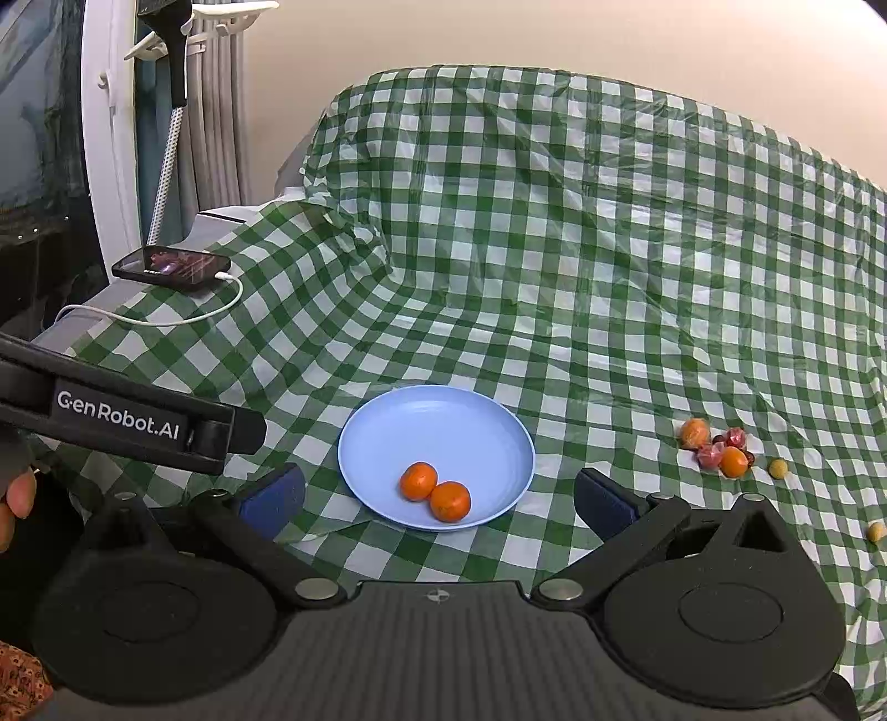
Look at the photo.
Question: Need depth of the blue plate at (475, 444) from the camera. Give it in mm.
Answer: Around 449 mm.

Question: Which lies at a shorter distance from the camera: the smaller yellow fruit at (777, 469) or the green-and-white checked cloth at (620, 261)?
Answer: The smaller yellow fruit.

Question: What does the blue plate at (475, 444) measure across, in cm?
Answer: Around 19.9 cm.

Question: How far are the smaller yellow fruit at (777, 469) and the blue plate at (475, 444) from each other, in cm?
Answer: Around 41.1 cm.

